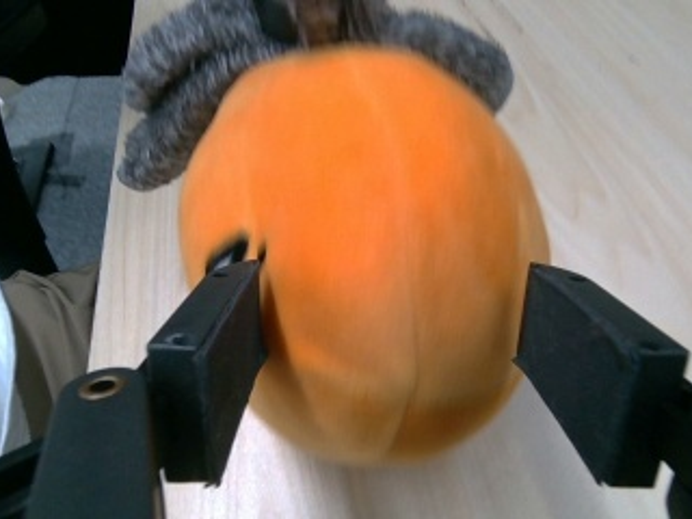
Q: Camera-to-pixel [569, 83] range in centimetres? Digits only.
A: 30
Q: Camera-to-pixel [582, 76] range in centimetres? Digits only.
A: 31
Q: Camera-to-pixel [507, 206] range in centimetres? Digits only.
A: 13
Q: Camera-to-pixel [543, 102] range in centimetres? Digits only.
A: 29
